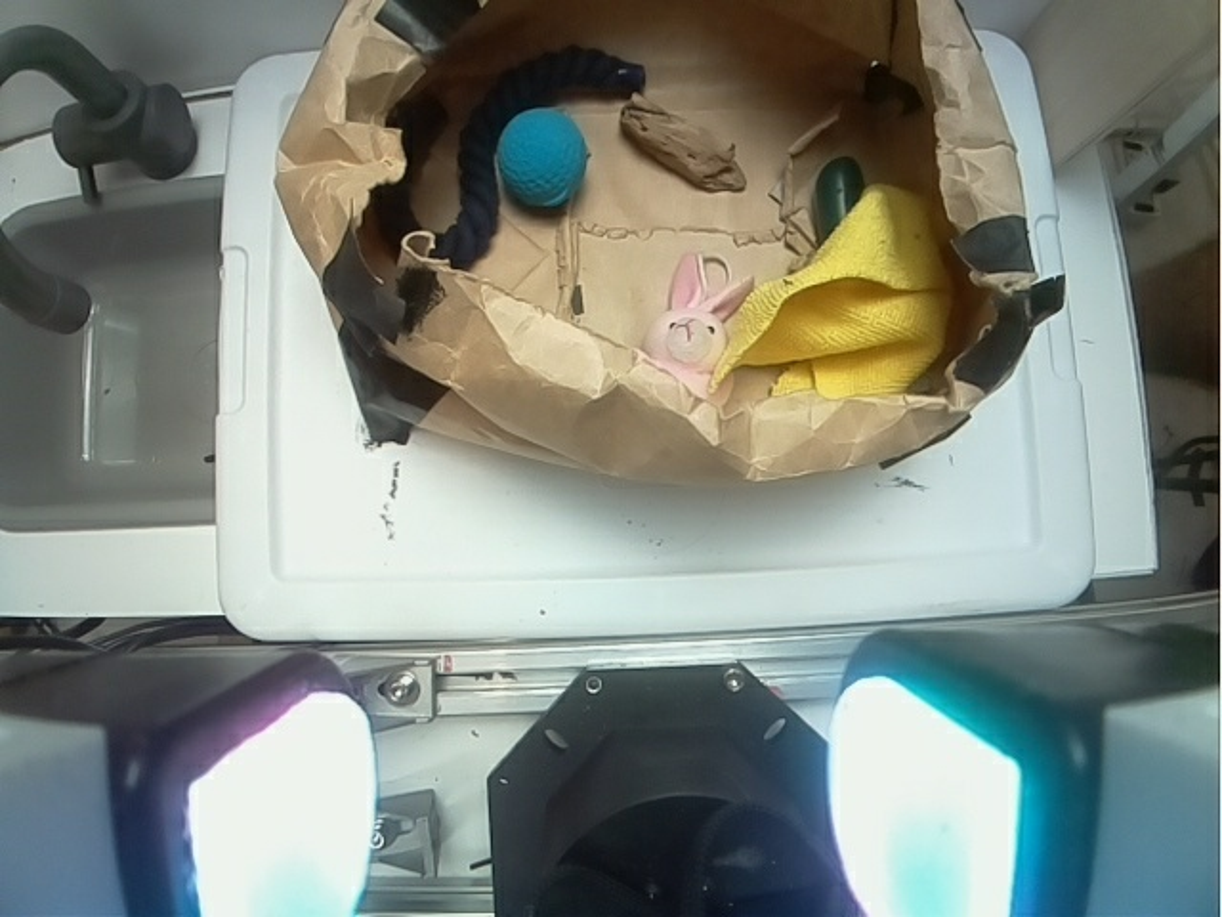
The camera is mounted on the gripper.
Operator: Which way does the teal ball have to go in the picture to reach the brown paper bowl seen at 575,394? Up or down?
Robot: down
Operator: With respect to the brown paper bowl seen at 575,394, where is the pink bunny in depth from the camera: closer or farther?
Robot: farther
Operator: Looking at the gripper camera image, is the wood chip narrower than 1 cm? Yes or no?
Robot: no
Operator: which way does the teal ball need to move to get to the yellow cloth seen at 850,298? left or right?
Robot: right
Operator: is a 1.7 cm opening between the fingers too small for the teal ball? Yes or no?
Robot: yes
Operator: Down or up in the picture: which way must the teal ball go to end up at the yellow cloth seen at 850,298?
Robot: down
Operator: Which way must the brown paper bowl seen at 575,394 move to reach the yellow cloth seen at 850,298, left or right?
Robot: right
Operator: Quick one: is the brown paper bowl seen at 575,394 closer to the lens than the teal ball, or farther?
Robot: closer
